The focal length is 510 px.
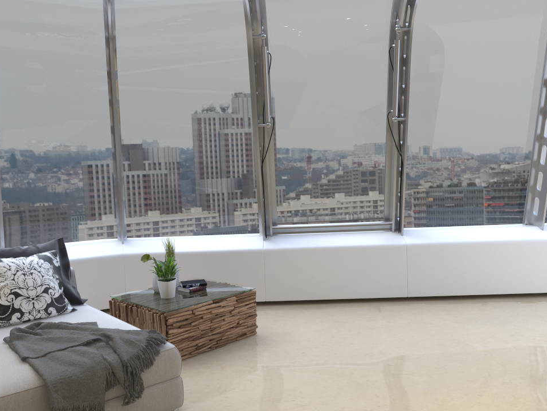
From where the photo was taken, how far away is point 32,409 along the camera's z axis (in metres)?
2.53

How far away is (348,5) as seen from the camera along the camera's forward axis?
16.3 feet

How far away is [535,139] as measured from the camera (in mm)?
5502

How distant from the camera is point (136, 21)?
16.7 feet

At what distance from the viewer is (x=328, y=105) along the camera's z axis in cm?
547

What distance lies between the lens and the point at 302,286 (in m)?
5.49

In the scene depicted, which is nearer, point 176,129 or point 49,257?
point 49,257

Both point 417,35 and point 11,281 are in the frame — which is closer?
point 11,281

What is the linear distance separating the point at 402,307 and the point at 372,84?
2.36 meters

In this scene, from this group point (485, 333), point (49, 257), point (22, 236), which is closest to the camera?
point (49, 257)

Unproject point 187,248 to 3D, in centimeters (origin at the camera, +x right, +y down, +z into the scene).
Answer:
(-96, 48, 559)

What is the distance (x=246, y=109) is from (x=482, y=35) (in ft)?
8.37

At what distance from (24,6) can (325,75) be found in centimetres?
296

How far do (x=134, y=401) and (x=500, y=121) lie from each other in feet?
15.2

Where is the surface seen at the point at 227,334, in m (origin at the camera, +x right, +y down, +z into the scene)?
(-0.40, 1.10, 4.30)

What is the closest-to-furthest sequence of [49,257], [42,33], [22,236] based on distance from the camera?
[49,257] → [42,33] → [22,236]

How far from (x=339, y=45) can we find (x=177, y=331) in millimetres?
3271

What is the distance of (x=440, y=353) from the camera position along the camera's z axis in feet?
12.8

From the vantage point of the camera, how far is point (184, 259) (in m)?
5.53

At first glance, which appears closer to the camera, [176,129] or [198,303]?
[198,303]

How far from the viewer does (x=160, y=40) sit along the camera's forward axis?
5244mm

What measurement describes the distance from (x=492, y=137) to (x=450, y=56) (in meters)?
1.02

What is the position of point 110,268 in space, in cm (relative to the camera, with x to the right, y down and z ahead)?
(-177, 68, 549)
